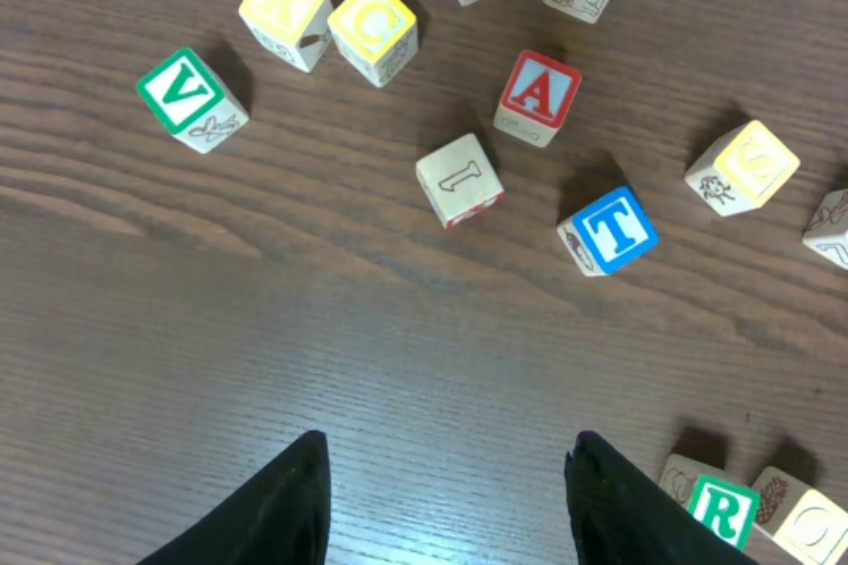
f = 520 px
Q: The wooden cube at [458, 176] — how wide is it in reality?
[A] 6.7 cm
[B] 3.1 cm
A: [B] 3.1 cm
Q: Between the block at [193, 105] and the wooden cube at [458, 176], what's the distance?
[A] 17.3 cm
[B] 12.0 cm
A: [B] 12.0 cm
